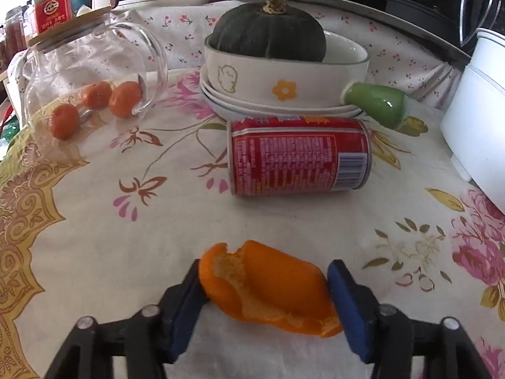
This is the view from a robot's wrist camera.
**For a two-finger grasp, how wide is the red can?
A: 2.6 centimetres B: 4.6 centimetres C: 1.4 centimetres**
B

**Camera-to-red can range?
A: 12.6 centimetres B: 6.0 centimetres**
A

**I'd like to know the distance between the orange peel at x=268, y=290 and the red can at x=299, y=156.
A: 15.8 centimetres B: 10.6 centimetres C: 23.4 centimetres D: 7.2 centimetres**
D

